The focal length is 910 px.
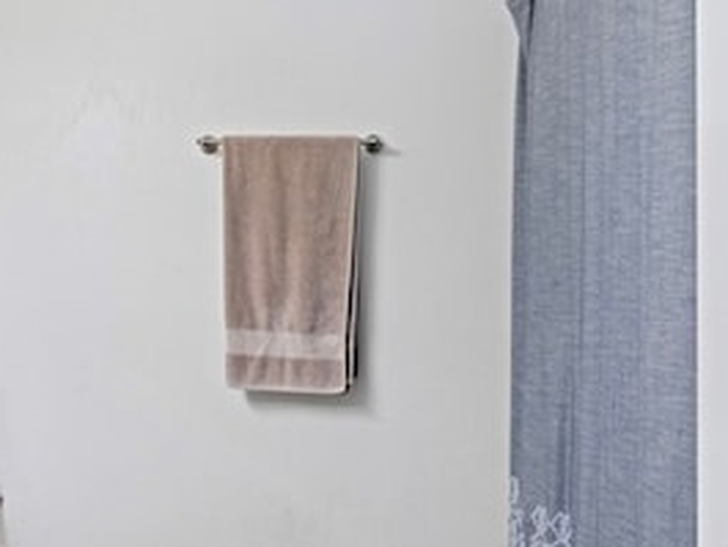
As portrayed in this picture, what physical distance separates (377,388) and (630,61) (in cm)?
115

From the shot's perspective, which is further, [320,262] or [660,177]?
[320,262]

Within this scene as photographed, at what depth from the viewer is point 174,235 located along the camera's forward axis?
2.37 metres

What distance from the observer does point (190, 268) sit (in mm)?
2372

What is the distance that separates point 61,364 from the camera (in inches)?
92.9

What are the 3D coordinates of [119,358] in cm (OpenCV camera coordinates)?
(-65, 22, 237)

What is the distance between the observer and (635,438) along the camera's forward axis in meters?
1.49

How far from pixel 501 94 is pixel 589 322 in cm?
89

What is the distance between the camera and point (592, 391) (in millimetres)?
1693

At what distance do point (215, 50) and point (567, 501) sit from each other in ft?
4.61

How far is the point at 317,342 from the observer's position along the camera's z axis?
2295mm

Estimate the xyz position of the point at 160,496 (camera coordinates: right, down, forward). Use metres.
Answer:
(-0.54, 0.58, 2.37)

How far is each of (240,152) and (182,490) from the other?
894 mm

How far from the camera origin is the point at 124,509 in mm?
2361

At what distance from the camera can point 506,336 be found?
7.85ft

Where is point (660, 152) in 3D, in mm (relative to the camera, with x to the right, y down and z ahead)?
(443, -182, 1399)

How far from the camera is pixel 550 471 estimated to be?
2.00 m

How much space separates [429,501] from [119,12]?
1517 millimetres

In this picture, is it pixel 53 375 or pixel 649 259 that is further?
pixel 53 375

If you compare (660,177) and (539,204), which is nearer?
(660,177)

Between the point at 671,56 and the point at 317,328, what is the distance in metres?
1.18
